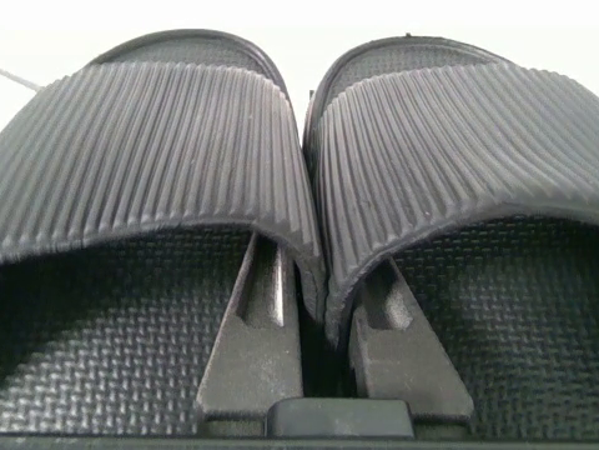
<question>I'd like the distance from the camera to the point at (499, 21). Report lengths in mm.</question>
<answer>Roughly 369 mm.</answer>
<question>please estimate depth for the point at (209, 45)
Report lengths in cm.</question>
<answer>Roughly 13.7 cm.</answer>
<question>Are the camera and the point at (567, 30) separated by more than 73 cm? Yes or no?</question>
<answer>No.</answer>
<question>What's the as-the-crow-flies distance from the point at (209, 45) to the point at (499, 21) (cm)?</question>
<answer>Roughly 33.3 cm.</answer>
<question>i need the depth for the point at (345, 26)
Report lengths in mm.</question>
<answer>Roughly 378 mm.</answer>
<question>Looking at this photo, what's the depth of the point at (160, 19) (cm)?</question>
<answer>Roughly 40.9 cm.</answer>
